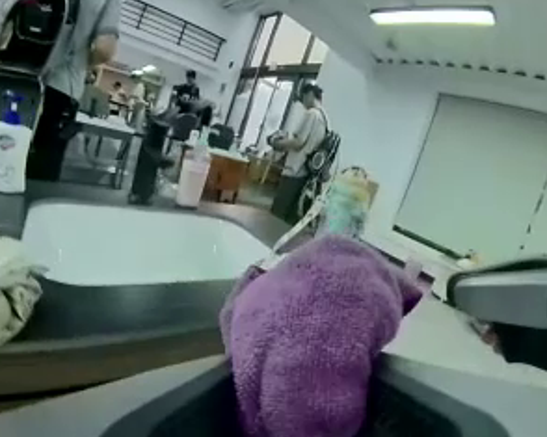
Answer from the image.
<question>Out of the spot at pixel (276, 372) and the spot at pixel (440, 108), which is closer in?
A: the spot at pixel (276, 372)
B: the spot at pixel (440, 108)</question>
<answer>A</answer>
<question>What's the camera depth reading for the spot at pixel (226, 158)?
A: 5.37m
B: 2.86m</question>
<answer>B</answer>
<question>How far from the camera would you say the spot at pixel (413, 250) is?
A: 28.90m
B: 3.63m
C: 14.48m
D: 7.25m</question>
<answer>B</answer>
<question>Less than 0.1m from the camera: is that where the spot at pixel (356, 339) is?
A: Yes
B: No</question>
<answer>A</answer>
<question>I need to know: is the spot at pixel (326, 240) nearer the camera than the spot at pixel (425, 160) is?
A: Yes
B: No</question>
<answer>A</answer>
